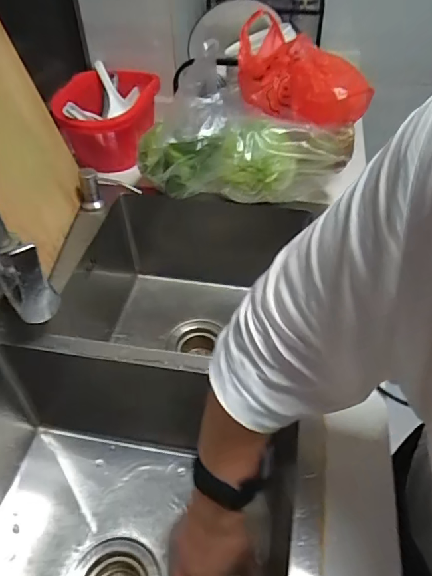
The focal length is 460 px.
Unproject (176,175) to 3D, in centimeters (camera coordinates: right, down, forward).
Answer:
(-6.5, -18.5, 75.3)

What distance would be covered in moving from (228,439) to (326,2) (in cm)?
106.5

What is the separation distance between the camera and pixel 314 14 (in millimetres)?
1082

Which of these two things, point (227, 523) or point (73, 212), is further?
point (73, 212)

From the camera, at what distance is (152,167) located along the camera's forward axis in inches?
27.90

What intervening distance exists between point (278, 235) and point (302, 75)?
58.5 centimetres

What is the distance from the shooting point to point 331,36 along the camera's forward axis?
111.5 centimetres

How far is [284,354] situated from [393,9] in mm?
1222

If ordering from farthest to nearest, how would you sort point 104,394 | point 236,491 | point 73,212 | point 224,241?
point 224,241
point 73,212
point 104,394
point 236,491

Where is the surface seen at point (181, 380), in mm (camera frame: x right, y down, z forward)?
(-41, 110, 544)

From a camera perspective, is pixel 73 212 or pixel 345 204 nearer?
pixel 345 204

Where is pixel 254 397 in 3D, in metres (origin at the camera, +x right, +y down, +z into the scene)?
(0.030, 0.085, 0.357)

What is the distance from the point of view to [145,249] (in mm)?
1106

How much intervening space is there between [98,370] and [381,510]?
34.6cm

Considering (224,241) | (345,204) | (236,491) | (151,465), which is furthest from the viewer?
(224,241)

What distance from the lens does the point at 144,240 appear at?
1.08 m

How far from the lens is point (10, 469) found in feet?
2.06

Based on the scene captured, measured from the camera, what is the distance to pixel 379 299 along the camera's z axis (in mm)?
272

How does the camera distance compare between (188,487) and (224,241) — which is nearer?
(188,487)

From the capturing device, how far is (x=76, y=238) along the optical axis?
0.70m

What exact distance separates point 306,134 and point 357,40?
0.67m

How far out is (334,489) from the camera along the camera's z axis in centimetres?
46.5

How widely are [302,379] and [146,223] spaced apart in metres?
0.76
